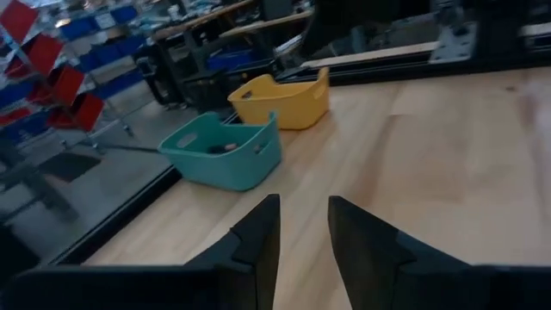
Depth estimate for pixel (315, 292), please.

19.8 cm.

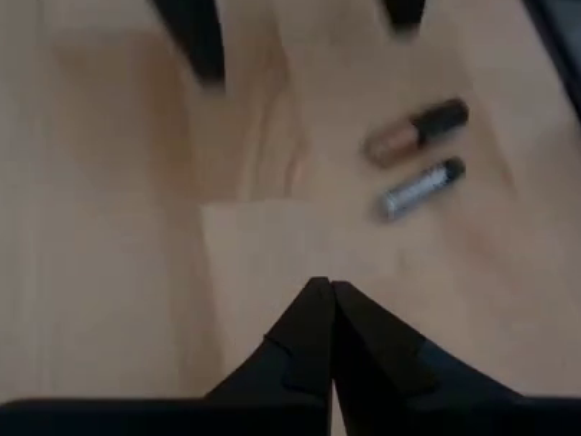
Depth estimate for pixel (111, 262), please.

14.8 cm.

